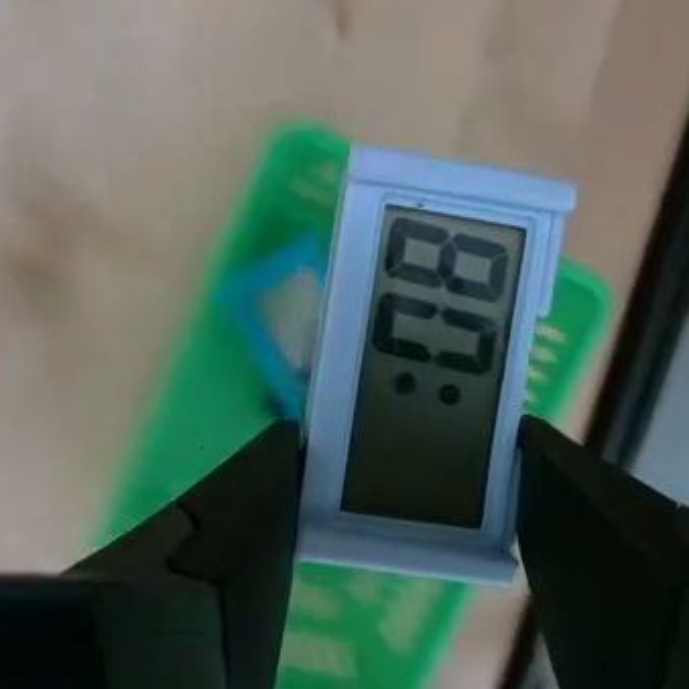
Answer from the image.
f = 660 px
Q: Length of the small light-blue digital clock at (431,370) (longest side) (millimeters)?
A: Roughly 59 millimeters at its longest.
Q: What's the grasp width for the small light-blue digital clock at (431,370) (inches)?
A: Best guess: 1.2 inches.
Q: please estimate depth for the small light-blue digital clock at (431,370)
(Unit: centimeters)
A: It's roughly 9.6 centimeters from the lens.
